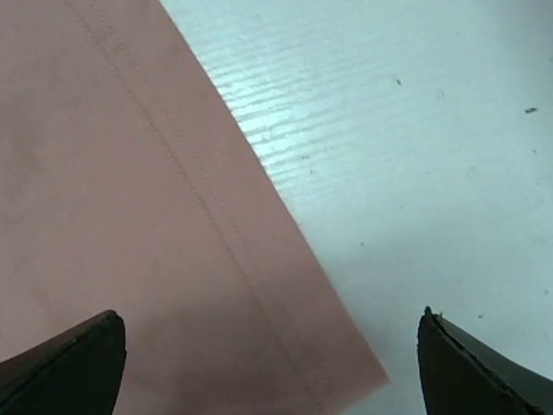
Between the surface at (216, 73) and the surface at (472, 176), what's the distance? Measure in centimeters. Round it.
~10 centimeters.
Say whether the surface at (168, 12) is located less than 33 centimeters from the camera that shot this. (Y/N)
Y.
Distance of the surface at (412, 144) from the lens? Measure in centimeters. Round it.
~20 centimeters.
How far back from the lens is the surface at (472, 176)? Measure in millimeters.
~204 millimeters.
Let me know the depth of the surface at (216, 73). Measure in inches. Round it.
~8 inches.
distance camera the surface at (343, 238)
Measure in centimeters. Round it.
~20 centimeters.
